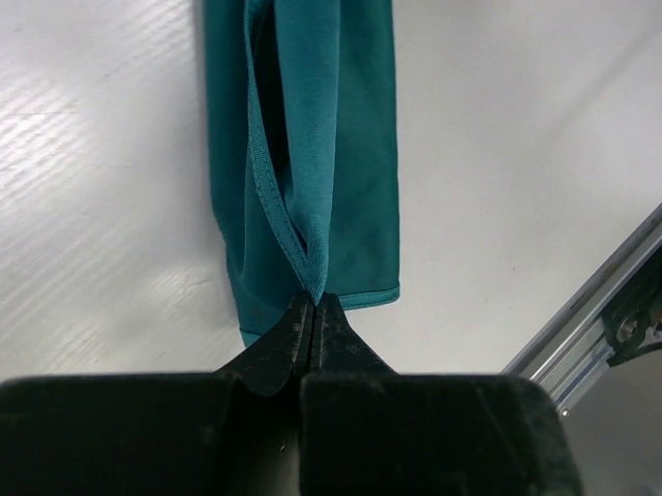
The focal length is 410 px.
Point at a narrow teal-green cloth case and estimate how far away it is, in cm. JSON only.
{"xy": [300, 71], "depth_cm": 14.1}
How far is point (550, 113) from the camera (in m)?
0.257
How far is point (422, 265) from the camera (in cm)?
24.8
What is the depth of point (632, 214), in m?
0.341
